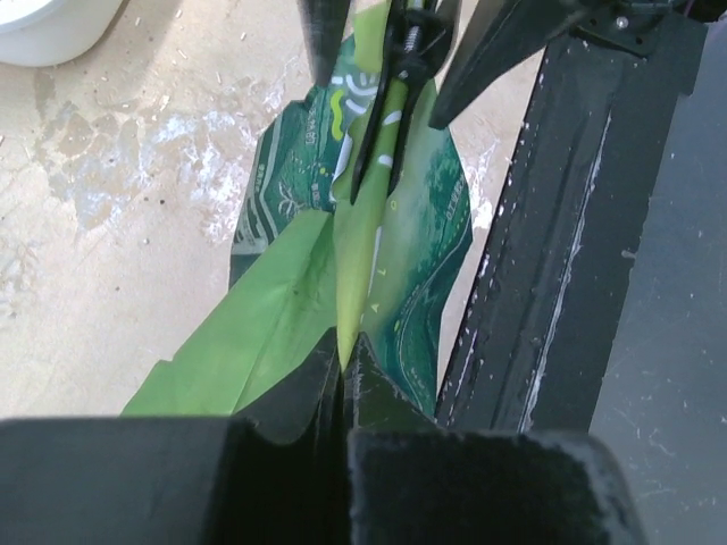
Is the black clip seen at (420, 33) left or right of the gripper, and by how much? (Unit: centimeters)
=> 2.5 centimeters to the right
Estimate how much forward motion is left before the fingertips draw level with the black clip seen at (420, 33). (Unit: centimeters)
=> around 7.4 centimeters
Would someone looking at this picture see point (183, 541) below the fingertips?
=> yes
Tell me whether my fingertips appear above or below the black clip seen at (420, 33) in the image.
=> below
